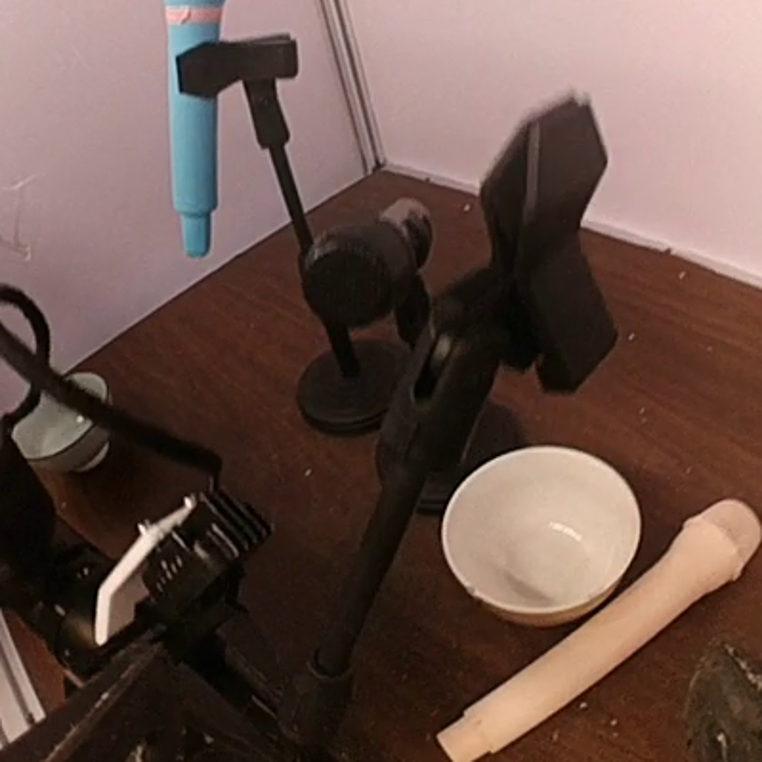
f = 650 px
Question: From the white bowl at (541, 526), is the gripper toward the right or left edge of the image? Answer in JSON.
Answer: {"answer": "left"}

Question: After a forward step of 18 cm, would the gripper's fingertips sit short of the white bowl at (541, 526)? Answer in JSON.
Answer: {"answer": true}

